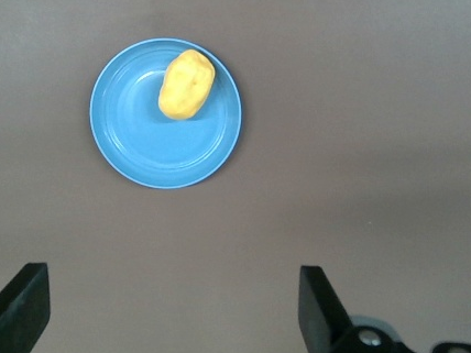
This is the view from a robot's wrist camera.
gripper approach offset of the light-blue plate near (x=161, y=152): 41.8 centimeters.
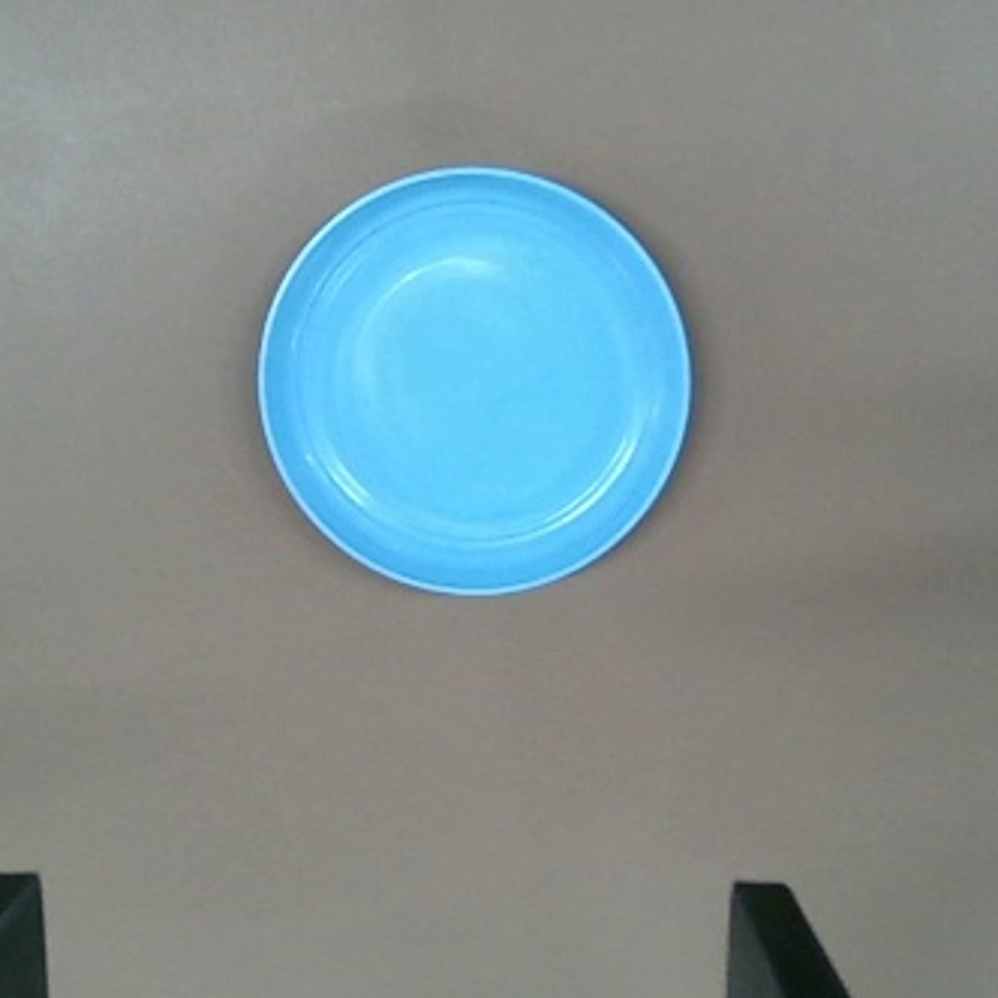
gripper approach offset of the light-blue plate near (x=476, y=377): 39.7 centimeters.
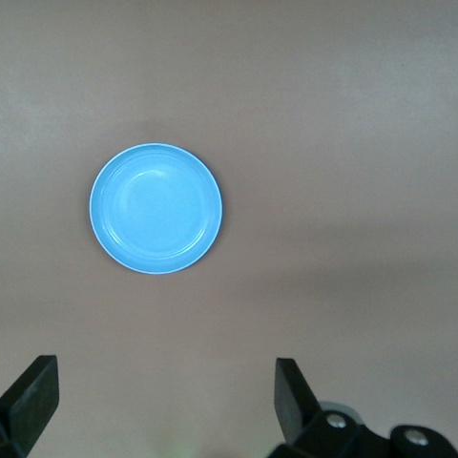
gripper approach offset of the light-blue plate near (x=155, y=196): 41.5 centimeters.
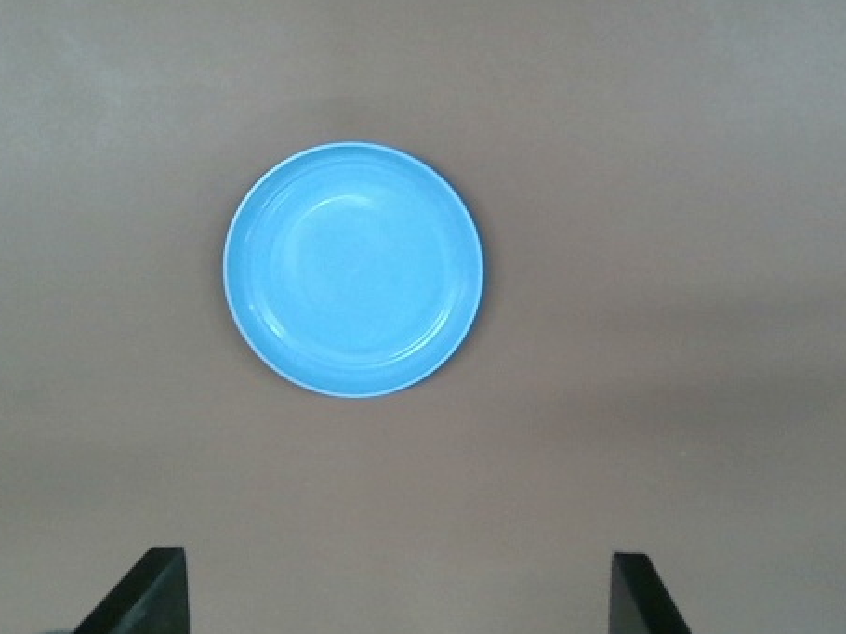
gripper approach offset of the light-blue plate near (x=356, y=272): 41.5 centimeters.
